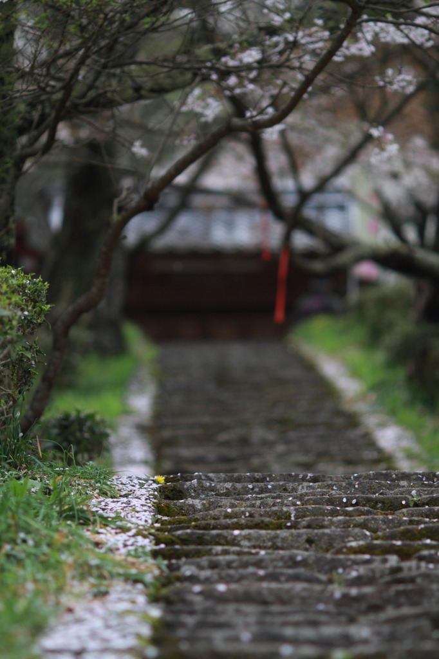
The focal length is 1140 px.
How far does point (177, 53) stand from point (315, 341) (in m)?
16.1

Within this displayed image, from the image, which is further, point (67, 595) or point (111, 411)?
point (111, 411)

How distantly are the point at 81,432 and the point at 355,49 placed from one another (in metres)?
4.19

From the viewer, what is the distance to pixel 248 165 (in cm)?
2514

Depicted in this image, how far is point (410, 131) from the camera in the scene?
794 inches

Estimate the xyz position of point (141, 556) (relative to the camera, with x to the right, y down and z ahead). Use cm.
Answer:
(-37, 108, 544)

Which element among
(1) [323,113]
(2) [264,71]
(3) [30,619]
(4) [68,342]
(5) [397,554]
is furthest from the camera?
(1) [323,113]

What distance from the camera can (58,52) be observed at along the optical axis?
9.12 metres

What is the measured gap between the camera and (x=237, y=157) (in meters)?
23.7

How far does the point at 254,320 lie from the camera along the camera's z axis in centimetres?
3064

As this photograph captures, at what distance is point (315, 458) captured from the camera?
44.2ft

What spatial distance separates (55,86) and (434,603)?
5857 millimetres

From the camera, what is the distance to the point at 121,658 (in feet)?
13.1

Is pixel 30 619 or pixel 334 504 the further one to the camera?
pixel 334 504

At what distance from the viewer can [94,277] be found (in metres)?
9.27

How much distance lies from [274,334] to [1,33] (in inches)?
863

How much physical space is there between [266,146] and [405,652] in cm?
2120

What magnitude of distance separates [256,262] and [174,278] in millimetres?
2192

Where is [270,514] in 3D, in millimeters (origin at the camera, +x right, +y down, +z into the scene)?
(282, 1032, 6379)

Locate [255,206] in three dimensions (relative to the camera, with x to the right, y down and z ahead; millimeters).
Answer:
(770, -2658, 24672)

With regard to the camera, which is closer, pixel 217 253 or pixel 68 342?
pixel 68 342

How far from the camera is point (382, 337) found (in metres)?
20.9

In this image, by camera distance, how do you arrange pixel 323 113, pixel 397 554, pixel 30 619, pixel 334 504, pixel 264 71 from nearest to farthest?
pixel 30 619 < pixel 397 554 < pixel 334 504 < pixel 264 71 < pixel 323 113
